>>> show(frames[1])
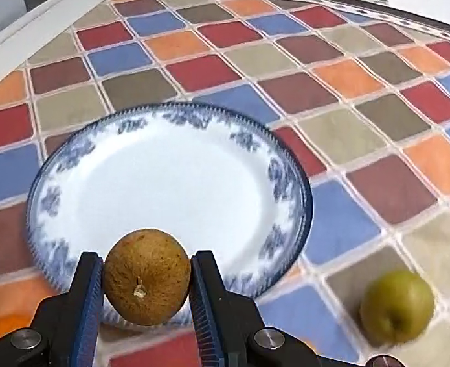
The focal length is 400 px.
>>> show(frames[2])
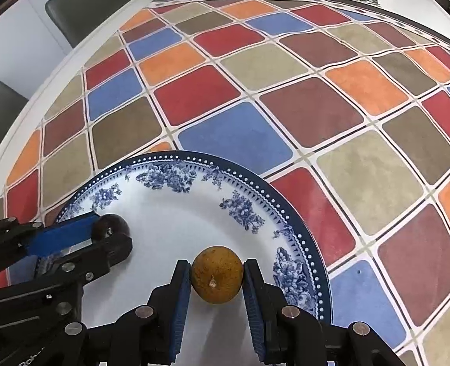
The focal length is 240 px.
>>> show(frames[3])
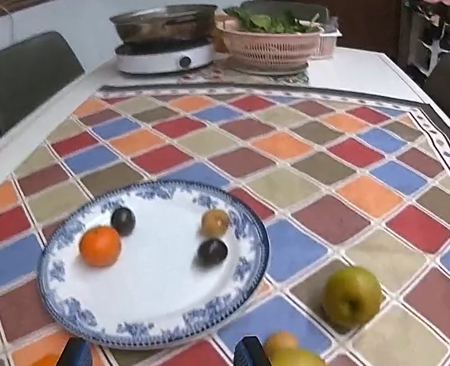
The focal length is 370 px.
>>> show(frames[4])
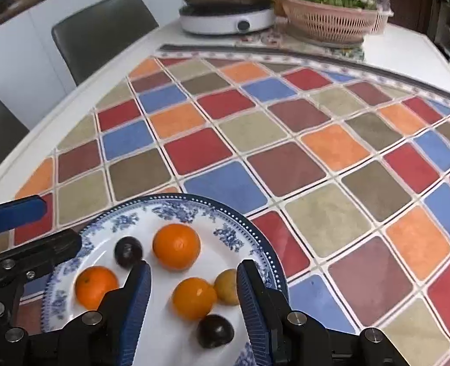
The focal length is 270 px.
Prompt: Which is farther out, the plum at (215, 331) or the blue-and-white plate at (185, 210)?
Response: blue-and-white plate

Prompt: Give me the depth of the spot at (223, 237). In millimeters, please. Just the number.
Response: 235

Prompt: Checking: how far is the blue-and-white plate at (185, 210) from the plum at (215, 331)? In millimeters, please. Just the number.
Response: 120

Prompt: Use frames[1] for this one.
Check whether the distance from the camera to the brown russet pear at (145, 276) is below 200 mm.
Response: yes

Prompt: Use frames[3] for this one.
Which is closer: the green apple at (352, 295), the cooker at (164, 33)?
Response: green apple

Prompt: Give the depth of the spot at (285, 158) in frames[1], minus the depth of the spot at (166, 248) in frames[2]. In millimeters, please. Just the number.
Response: 182

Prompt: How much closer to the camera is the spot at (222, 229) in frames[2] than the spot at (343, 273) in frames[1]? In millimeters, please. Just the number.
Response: 128

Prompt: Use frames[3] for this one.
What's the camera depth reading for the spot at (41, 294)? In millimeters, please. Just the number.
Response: 283

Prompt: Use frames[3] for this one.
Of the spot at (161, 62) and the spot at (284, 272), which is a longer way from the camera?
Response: spot at (161, 62)

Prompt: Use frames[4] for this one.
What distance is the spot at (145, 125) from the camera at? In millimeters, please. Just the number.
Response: 371

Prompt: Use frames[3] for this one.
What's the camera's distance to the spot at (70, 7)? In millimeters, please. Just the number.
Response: 1620

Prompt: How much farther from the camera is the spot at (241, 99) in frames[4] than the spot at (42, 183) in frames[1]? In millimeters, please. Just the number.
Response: 88

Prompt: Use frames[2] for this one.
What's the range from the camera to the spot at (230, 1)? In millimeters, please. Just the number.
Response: 325

